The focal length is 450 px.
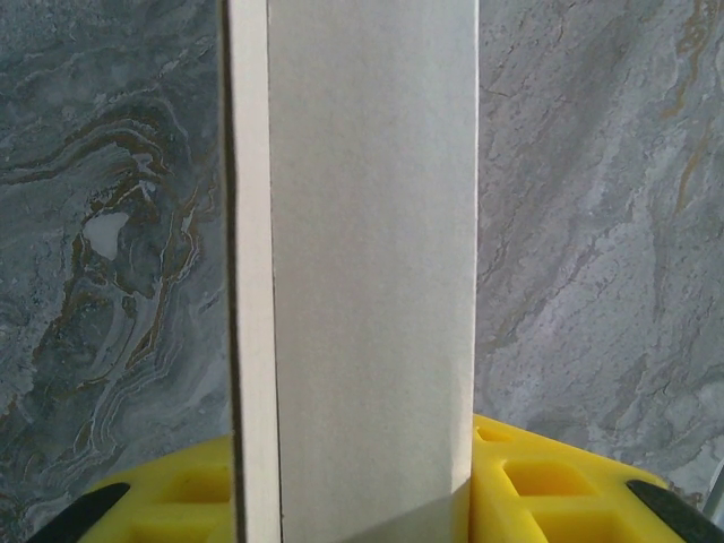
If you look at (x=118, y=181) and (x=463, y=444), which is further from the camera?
(x=118, y=181)

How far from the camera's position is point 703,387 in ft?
0.628

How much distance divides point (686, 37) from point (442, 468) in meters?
0.208

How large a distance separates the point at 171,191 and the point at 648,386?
8.84 inches

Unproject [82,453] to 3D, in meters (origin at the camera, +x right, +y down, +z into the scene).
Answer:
(-0.131, 0.083, 0.202)

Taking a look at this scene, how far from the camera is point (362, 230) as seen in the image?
0.200ft

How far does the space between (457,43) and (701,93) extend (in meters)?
0.180

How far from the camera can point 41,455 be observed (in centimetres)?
20.3

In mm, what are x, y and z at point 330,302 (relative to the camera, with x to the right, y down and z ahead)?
(-5, 4, 61)

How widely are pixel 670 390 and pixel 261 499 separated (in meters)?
0.198

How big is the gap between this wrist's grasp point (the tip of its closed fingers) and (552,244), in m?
0.132

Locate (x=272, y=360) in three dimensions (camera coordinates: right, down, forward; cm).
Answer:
(-1.3, 1.2, 6.0)

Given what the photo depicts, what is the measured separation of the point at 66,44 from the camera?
0.188 metres

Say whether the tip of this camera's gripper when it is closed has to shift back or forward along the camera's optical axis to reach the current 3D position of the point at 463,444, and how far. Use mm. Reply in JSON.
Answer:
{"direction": "back", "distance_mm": 28}

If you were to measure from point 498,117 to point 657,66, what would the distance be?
0.069 meters

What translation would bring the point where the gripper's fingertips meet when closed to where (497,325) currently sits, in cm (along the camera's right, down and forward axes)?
(5.5, -1.2, 9.9)

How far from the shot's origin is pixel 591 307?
19.0 cm

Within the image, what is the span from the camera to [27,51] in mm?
189

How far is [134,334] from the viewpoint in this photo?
197mm

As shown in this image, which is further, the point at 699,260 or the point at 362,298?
the point at 699,260

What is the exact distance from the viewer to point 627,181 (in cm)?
18.6

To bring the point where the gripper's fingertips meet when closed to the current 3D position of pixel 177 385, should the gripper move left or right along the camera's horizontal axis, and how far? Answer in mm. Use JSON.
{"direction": "left", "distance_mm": 87}

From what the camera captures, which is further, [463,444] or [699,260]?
[699,260]

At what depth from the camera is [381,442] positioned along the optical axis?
0.208 ft

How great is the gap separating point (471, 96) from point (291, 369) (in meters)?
0.045
